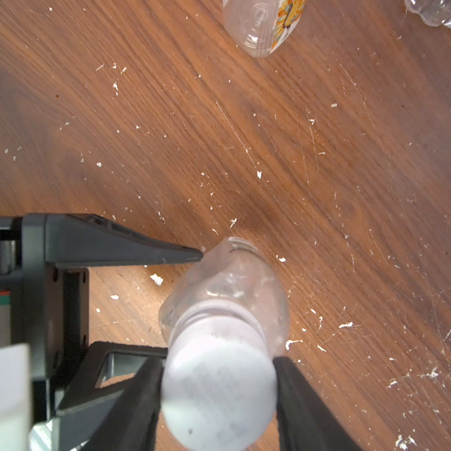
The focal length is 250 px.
[request] Robot, how far are your fingertips from the cap located at (219, 394)? Use cm.
[reply] Around 1.7 centimetres
